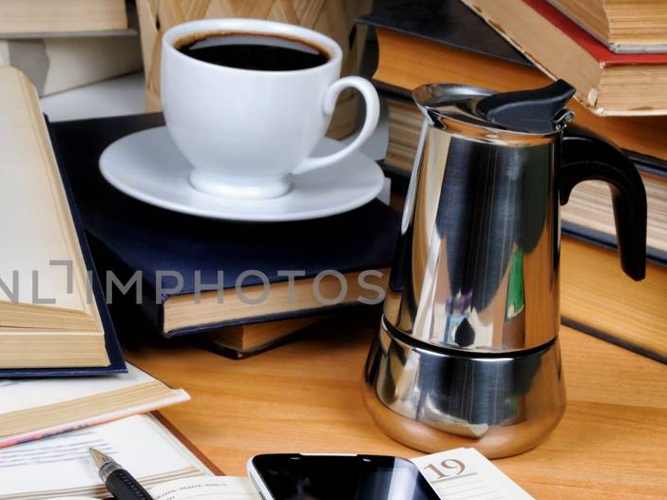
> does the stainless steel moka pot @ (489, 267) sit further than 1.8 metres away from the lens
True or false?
false
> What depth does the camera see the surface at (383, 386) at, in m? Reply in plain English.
0.857 metres or so.
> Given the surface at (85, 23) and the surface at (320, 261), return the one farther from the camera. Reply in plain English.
It would be the surface at (85, 23).
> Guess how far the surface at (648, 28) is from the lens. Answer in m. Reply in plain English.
Roughly 0.854 metres from the viewpoint.
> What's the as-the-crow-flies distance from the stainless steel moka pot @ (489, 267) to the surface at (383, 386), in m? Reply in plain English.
Straight line: 0.068 metres.
